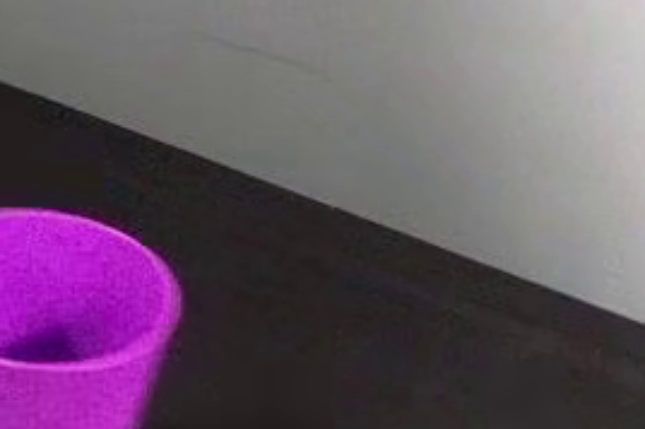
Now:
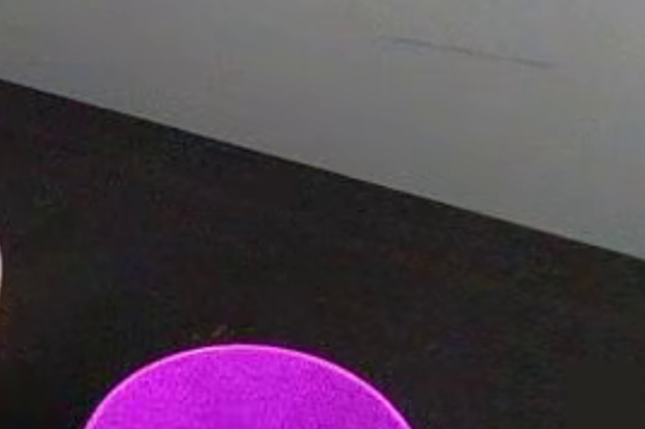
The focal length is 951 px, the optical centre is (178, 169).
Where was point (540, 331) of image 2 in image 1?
[282, 265]
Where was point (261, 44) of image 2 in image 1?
[83, 27]
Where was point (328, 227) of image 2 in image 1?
[125, 173]
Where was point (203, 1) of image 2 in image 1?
out of view
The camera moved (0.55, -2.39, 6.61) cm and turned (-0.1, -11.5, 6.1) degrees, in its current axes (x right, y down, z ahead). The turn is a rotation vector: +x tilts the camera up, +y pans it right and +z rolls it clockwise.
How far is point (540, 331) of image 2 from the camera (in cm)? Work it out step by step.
Same point in image 1: (282, 265)
Lens distortion: small
With the camera's turn undone = (282, 265) rotated by (0.1, 11.5, -6.1) degrees = (492, 245)
Shift in y = 245 - 331 = -86 px
Pixels from centre = 245 - 169 = 76 px
Depth = (focal length * move down - pixels from centre * move ahead) / shift = (951 * (-2.39) - 76 * 6.61) / (-86) = (-2272.89 - 502.36) / (-86) = -2775.25 / (-86) = 32.3 cm
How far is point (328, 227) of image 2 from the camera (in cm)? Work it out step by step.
Same point in image 1: (125, 173)
Lens distortion: small
With the camera's turn undone = (125, 173) rotated by (0.1, 11.5, -6.1) degrees = (317, 167)
Shift in y = 167 - 227 = -60 px
Pixels from centre = 167 - 169 = -2 px
Depth = (focal length * move down - pixels from centre * move ahead) / shift = (951 * (-2.39) - (-2) * 6.61) / (-60) = (-2272.89 - (-13.22)) / (-60) = -2259.67 / (-60) = 37.7 cm
